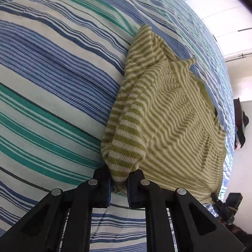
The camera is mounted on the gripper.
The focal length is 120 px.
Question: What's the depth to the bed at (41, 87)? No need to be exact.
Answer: The bed at (41, 87) appears at a camera distance of 8 centimetres.

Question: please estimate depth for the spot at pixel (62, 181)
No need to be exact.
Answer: Seen from the camera, the spot at pixel (62, 181) lies at a depth of 9 centimetres.

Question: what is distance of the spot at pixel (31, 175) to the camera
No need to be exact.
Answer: The distance between the camera and the spot at pixel (31, 175) comes out to 8 centimetres.

